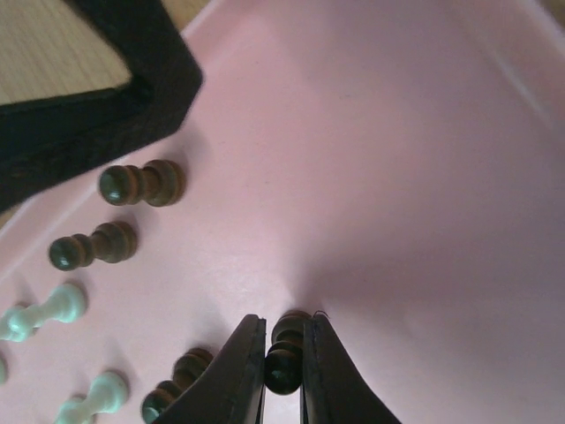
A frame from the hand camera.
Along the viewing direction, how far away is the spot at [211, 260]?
120 millimetres
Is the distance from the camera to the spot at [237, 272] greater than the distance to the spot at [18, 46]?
No
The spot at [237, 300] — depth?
118 millimetres
